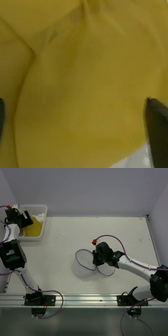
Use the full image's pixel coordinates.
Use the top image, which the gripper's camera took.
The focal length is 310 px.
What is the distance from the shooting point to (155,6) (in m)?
0.192

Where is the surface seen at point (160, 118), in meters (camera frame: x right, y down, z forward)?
(0.032, 0.014, 0.129)

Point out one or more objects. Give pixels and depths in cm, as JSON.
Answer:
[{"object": "yellow bra", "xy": [67, 39], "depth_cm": 18.3}]

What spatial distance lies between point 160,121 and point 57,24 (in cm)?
8.3

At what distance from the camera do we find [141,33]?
188 mm

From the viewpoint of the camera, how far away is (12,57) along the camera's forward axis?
0.178 meters

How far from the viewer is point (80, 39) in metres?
0.180

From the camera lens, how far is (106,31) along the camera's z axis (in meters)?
0.180

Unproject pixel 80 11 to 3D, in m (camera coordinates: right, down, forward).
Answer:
(-0.002, -0.043, 0.179)

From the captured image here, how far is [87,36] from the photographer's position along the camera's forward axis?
0.178 meters

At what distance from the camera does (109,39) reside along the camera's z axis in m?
0.182

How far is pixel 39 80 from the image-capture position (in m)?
0.181

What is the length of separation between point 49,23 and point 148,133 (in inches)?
3.15

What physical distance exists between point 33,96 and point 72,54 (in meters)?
0.034

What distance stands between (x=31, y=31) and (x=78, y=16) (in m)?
0.029
